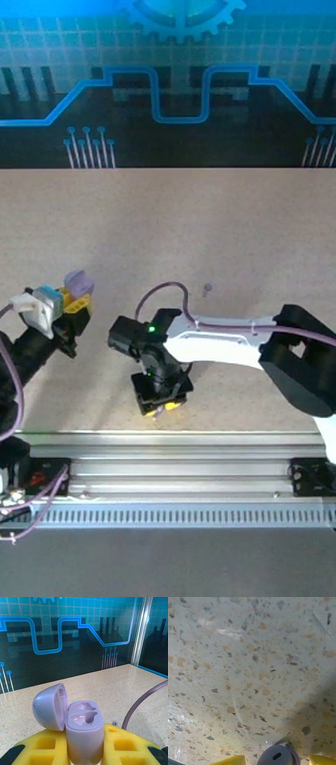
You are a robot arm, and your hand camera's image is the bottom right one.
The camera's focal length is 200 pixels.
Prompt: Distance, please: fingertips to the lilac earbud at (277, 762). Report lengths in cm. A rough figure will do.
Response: 1 cm

